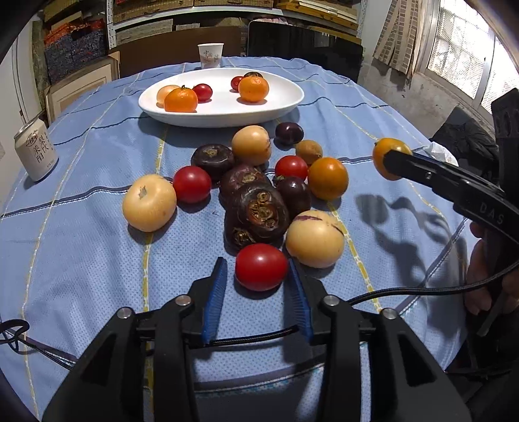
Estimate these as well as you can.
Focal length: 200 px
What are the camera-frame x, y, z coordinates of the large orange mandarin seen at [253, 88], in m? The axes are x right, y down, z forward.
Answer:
[-0.005, -0.186, 0.254]
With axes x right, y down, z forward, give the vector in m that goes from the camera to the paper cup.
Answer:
[-0.126, -0.437, 0.396]
